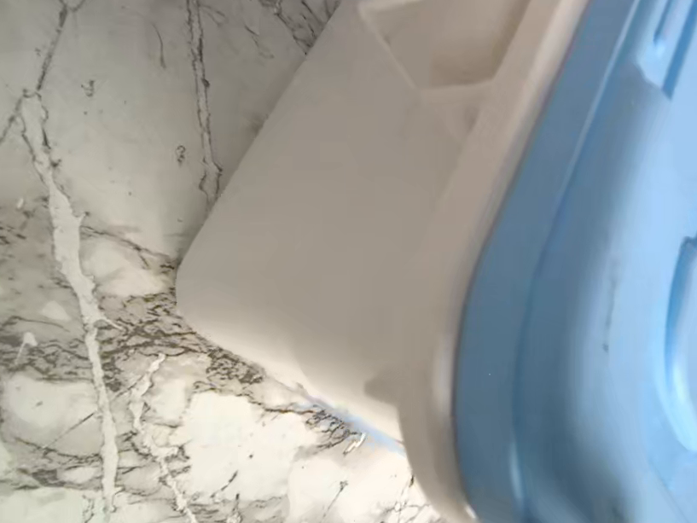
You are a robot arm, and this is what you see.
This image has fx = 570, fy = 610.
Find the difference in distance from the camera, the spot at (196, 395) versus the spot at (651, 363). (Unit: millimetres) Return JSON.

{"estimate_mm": 137}

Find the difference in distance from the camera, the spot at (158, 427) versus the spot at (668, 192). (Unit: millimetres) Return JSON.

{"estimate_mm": 129}

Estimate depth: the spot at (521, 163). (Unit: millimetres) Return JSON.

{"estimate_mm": 97}

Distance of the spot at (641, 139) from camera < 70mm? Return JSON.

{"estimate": false}

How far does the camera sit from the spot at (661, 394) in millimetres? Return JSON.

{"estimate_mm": 115}

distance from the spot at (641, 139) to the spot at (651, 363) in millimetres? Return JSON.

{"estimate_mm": 44}

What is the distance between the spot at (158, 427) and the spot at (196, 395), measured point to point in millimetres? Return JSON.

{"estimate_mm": 17}

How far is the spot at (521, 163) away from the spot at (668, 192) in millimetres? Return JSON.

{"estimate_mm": 39}

